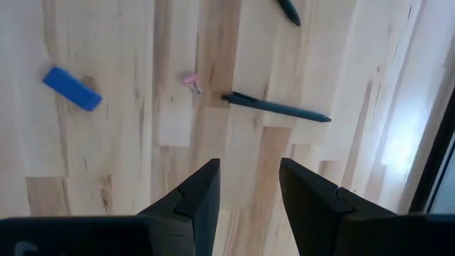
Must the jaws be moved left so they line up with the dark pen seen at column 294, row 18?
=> nope
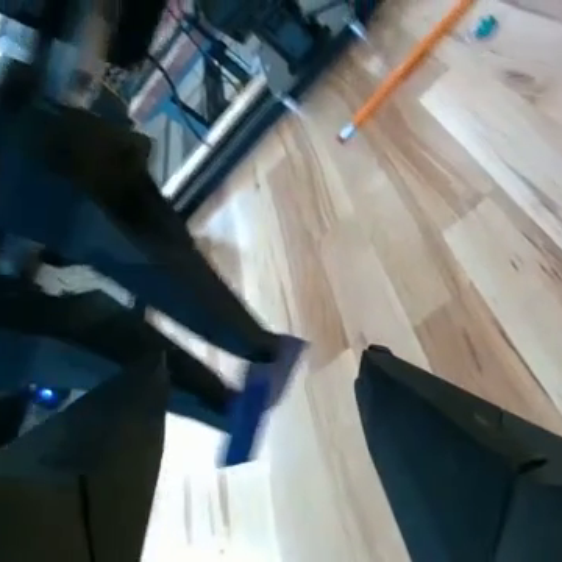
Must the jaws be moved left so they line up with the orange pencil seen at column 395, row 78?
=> nope
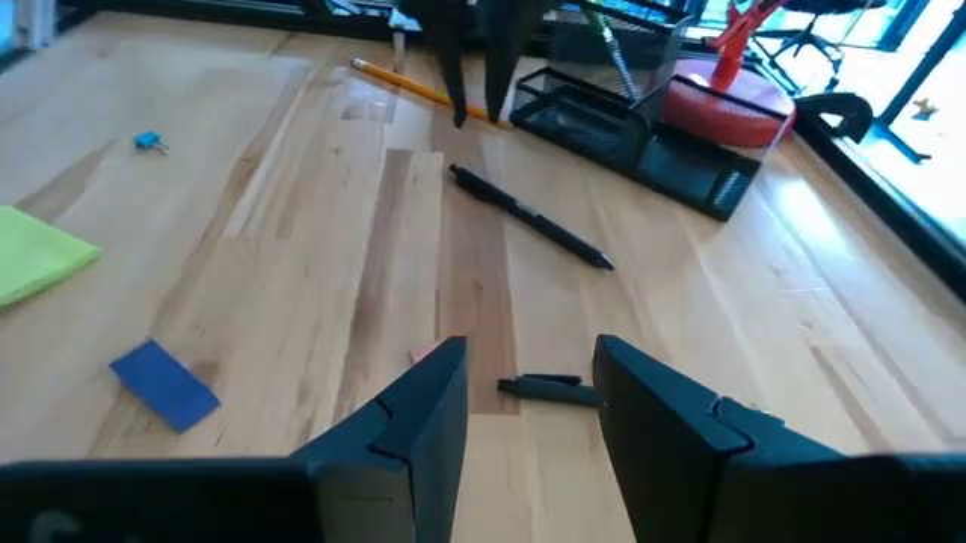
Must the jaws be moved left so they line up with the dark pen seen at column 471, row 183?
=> yep
